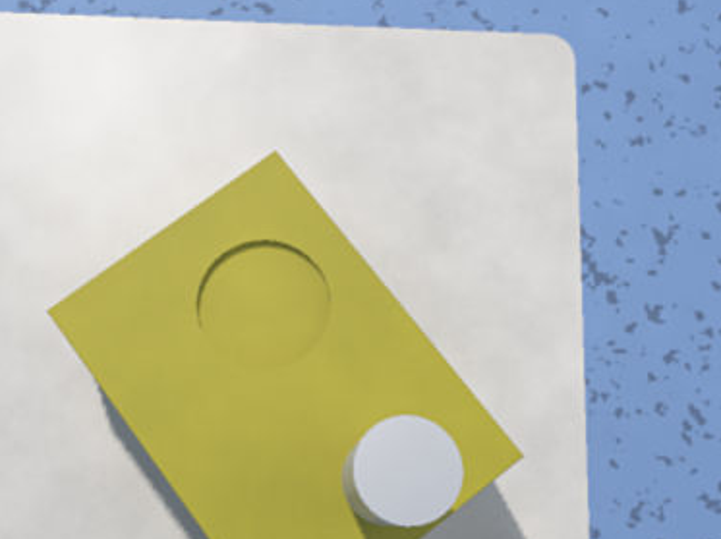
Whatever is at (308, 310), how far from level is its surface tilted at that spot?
About 0°.
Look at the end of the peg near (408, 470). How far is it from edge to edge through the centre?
About 1.3 in.
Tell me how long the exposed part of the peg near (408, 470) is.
About 2.3 in.
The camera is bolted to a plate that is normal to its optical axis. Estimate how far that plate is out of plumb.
About 73°.
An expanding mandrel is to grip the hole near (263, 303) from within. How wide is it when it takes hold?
About 2.1 in.
